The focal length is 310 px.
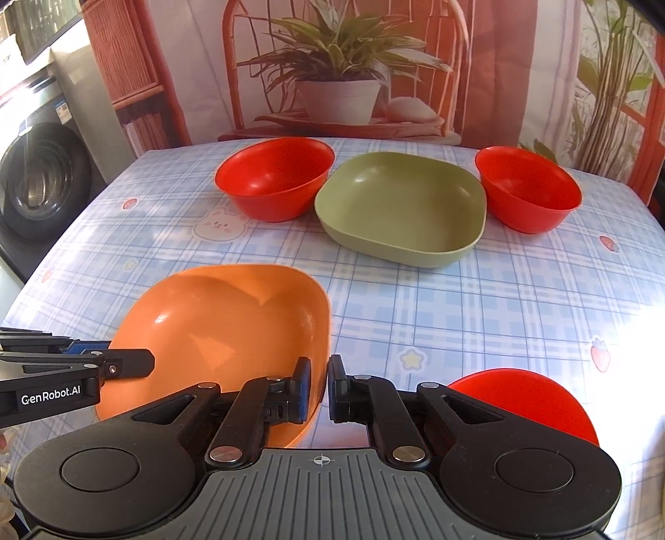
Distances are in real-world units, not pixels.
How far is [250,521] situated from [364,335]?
183mm

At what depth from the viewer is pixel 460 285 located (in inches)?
9.12

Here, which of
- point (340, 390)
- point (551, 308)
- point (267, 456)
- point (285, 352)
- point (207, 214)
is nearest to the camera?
point (267, 456)

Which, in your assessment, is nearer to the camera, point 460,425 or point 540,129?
point 460,425

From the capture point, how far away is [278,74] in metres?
0.445

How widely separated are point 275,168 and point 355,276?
166mm

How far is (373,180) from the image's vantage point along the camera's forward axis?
30.3 centimetres

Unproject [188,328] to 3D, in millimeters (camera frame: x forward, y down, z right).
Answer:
(194, 26, -87)

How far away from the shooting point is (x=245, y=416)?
72mm

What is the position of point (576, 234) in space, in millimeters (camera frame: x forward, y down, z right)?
(250, -61, 283)

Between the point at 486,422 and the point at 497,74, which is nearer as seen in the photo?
the point at 486,422

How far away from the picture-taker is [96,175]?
110.0 centimetres

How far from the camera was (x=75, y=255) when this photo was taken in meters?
0.331

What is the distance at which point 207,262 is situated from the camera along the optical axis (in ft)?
0.922

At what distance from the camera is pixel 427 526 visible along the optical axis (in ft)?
0.120

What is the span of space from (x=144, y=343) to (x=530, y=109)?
636mm

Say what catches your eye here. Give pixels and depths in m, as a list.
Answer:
- red bowl [274, 179]: 0.331 m
- green plate [401, 206]: 0.286 m

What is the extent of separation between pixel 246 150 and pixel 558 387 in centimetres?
34.9
